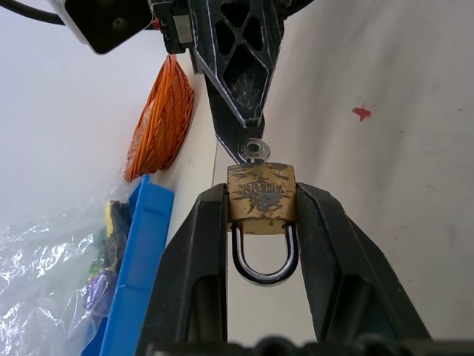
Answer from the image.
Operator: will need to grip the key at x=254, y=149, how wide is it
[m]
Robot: approximately 0.011 m
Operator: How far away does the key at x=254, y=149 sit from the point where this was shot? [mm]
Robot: approximately 104 mm
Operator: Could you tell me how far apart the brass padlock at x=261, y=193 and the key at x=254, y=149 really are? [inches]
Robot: approximately 0.8 in
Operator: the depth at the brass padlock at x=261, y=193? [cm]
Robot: approximately 9.1 cm
